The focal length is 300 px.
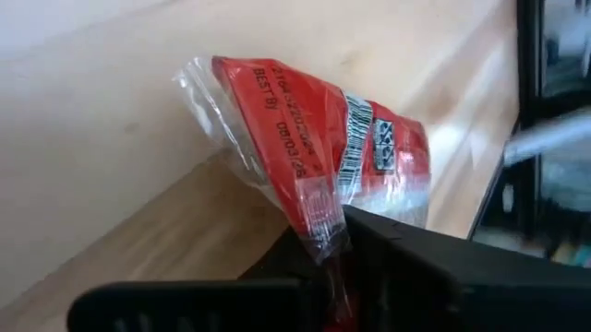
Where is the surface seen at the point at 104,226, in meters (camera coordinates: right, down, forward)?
(-0.053, 0.016, 0.082)

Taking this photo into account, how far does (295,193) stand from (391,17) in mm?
159

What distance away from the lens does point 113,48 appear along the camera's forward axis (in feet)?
0.263

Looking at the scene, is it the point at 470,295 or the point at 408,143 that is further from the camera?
the point at 408,143

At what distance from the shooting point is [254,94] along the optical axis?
8.1 centimetres

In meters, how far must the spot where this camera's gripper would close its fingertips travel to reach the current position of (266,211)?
0.027

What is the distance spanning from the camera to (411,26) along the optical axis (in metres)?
0.207

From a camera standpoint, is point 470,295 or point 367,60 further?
point 367,60

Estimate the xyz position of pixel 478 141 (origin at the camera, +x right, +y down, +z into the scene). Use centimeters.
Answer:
(19.9, -3.0, 32.7)

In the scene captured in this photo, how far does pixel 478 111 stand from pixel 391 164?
25.8cm

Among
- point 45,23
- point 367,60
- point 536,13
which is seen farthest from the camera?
point 536,13

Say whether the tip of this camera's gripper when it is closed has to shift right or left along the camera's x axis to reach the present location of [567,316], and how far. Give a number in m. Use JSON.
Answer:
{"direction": "right", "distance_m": 0.022}

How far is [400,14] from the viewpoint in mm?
195

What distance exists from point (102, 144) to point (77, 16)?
0.032 meters

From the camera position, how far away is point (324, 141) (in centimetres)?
9.2

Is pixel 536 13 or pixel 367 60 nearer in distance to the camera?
pixel 367 60

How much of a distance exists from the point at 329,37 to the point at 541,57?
43.8 cm

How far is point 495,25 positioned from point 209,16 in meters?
0.382

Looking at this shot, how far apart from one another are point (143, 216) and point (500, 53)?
1.463 ft

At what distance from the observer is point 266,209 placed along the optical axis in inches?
4.89

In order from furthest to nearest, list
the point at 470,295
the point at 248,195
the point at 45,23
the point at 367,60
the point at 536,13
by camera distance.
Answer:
the point at 536,13
the point at 367,60
the point at 248,195
the point at 45,23
the point at 470,295

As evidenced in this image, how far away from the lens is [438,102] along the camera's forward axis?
0.245 meters

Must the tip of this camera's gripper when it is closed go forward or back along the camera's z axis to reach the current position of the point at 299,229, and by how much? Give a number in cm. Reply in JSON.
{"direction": "back", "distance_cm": 2.9}

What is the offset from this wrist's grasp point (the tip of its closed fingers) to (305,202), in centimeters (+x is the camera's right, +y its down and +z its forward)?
(-0.8, -1.0, -2.9)

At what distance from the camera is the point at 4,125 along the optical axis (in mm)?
65

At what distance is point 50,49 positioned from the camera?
7.0cm

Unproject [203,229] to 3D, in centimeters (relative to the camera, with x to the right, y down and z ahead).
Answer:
(-3.3, 2.1, 10.4)
